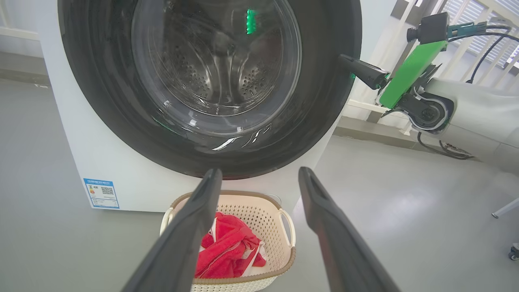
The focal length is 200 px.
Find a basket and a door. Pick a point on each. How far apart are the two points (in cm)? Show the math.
Basket: at (260, 202), depth ≈ 55.3 cm
Door: at (324, 101), depth ≈ 38.0 cm
Gap across the image ≈ 27.9 cm
Depth gap = 55.3 − 38.0 = 17.3 cm
Straight-line distance = √(gap across the image² + depth gap²) = √(27.9² + 17.3²) = 32.8 cm
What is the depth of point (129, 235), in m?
0.503
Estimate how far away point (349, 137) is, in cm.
140.3
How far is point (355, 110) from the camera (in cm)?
159.9
